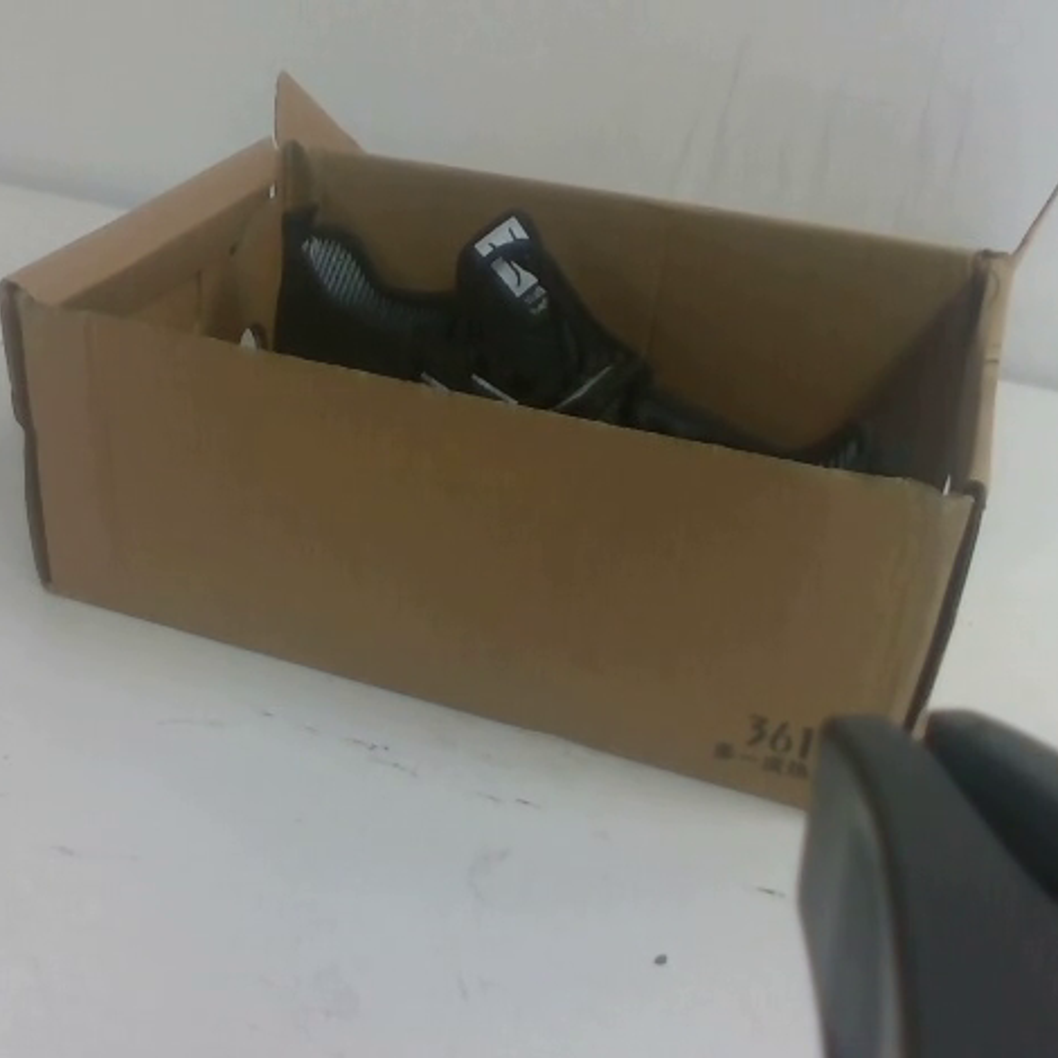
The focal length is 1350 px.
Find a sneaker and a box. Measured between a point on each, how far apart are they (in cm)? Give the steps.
Sneaker: pixel (444, 336), depth ≈ 55.9 cm
Box: pixel (478, 563), depth ≈ 44.5 cm
Difference in the image plane ≈ 9.4 cm
Depth difference = 55.9 - 44.5 = 11.4 cm
Straight-line distance = √(difference in the image plane² + depth difference²) = √(9.4² + 11.4²) = 14.8 cm
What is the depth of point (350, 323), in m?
0.569
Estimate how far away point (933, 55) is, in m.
0.681
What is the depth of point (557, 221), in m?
0.595
